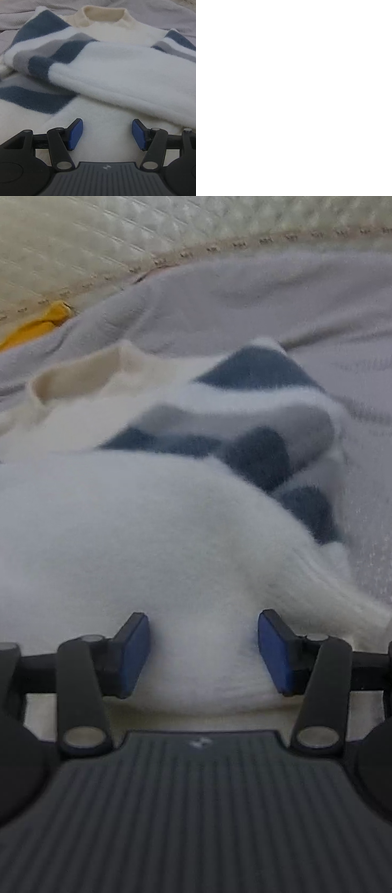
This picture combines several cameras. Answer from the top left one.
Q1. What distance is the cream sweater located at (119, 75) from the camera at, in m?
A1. The depth is 0.199 m.

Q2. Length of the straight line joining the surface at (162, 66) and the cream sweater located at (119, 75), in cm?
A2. Roughly 7.3 cm.

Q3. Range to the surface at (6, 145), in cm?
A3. It's roughly 7.4 cm from the lens.

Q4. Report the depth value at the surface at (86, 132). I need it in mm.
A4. Maybe 151 mm.

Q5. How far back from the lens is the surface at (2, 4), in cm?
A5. It's 38.7 cm away.

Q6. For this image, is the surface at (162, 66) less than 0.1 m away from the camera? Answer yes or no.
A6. no

